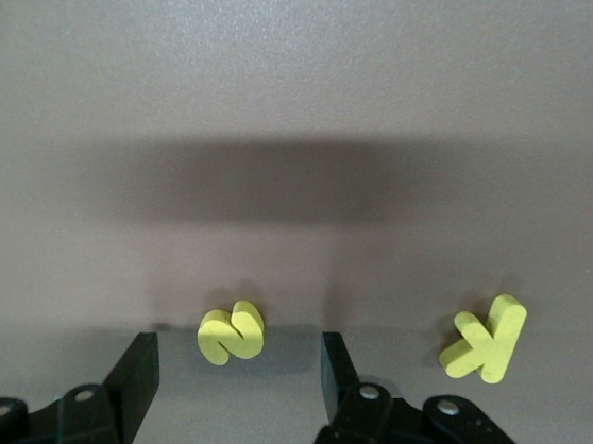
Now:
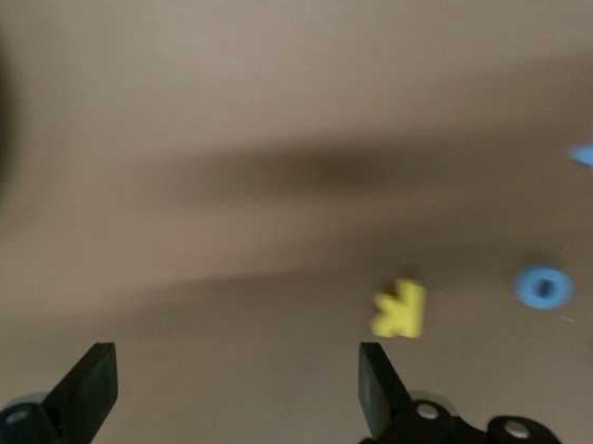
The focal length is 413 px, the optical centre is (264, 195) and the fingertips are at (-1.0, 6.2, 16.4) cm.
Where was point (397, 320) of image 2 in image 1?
[480, 355]
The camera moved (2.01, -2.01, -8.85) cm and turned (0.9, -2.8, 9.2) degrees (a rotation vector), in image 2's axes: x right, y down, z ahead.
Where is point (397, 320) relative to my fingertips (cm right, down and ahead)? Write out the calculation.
In image 1: (480, 355)
Lens distortion: small
Without the rotation = (480, 355) rotated by (-0.9, 2.8, -9.2) degrees = (532, 328)
Disparity in x = 532 - 397 = 135 px
Pixels from centre = 532 - 264 = 268 px
Depth = (focal length · move right - pixels from centre · move ahead) / disparity = (413 · 2.01 - 268 · (-8.85)) / 135 = (830.13 - (-2371.8)) / 135 = 3201.93 / 135 = 23.7 cm
Right of the camera = (x - centre x) · depth / focal length = (397 - 264) · 23.7 / 413 = 7.6 cm
Down from the camera = (y - centre y) · depth / focal length = (320 - 195) · 23.7 / 413 = 7.2 cm
Offset = (right, down, depth) - fingertips = (7.6, 7.2, 23.7) - (-1.0, 6.2, 16.4) = (8.6, 1.0, 7.3) cm
Between the fingers? no
